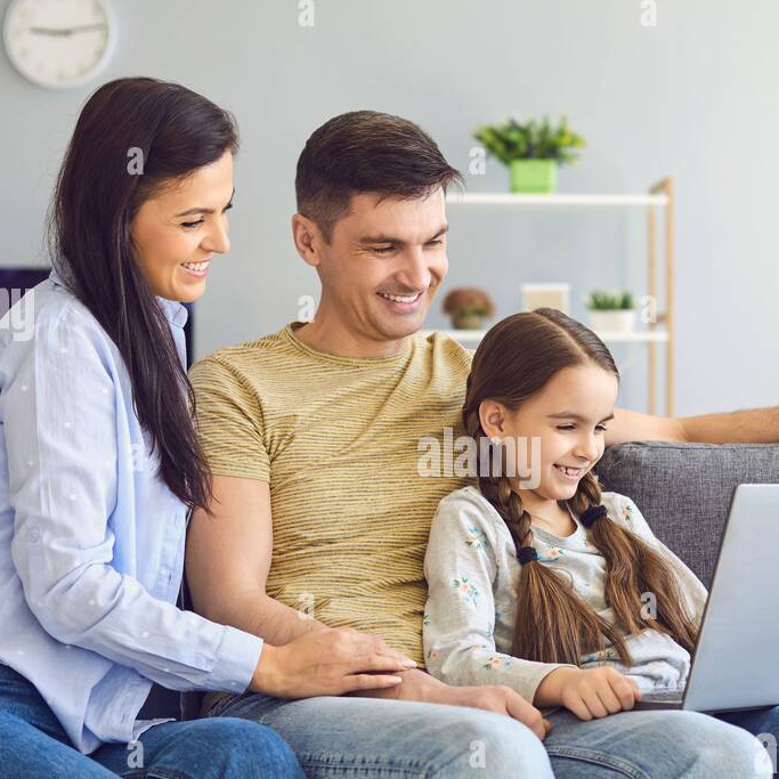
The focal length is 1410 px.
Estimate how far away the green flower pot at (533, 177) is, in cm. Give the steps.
Edges: (508, 176), (556, 176)
True size ≈ 14.9 cm
Size in the image = 556 - 508 = 48 px
Distance from the camera = focal length * true size / size in the image = 1410 * 14.9 / 48 = 437.7 cm
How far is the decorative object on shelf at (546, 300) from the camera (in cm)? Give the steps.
Edges: (521, 295), (571, 298)
True size ≈ 15.5 cm
Size in the image = sqrt((571 - 521)^2 + (298 - 295)^2) = 50 px
Distance from the camera = focal length * true size / size in the image = 1410 * 15.5 / 50 = 437.1 cm
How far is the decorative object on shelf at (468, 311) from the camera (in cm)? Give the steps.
Edges: (442, 308), (494, 308)
True size ≈ 16.6 cm
Size in the image = 494 - 442 = 52 px
Distance from the camera = focal length * true size / size in the image = 1410 * 16.6 / 52 = 450.1 cm
